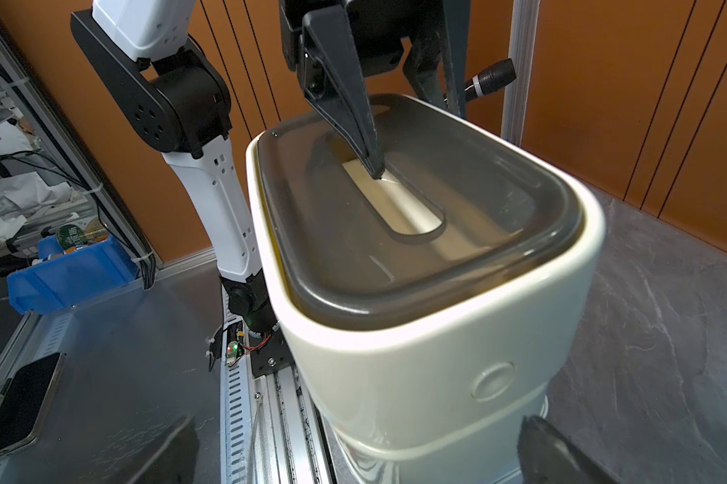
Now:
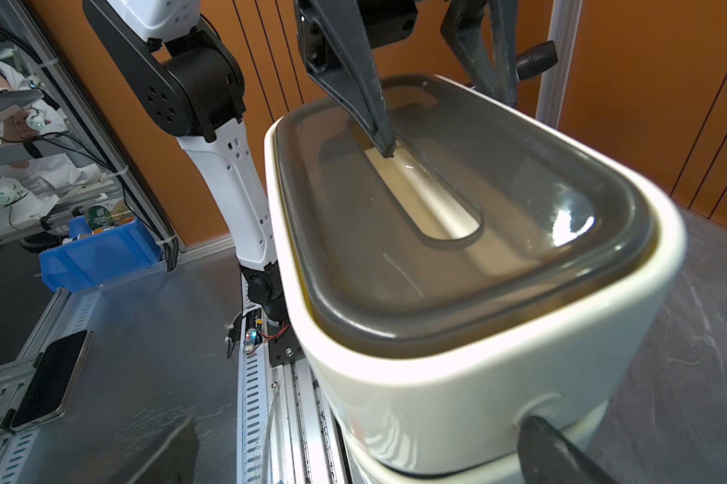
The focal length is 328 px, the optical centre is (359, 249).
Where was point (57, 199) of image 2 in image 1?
[24, 220]
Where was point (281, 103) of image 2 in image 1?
[258, 119]
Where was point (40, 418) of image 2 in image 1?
[9, 446]
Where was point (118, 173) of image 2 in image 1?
[92, 190]
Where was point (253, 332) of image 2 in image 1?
[234, 344]
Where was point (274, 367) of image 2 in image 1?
[257, 378]
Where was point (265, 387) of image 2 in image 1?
[248, 398]
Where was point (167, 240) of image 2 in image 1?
[143, 257]
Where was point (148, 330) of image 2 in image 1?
[125, 349]
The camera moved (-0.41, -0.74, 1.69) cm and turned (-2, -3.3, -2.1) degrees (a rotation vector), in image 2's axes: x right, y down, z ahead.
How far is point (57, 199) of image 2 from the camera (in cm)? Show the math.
Match in image 1: (24, 220)
Lens distortion: small
With the camera's turn undone = (24, 220) rotated by (2, 3.3, 2.1) degrees = (61, 199)
Parallax in x = 61 - 57 = 4 px, too small to triangulate
Depth ≈ 109.2 cm
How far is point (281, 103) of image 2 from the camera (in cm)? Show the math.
Match in image 1: (258, 119)
Lens distortion: small, but non-square pixels can throw off triangulation
Depth ≈ 70.5 cm
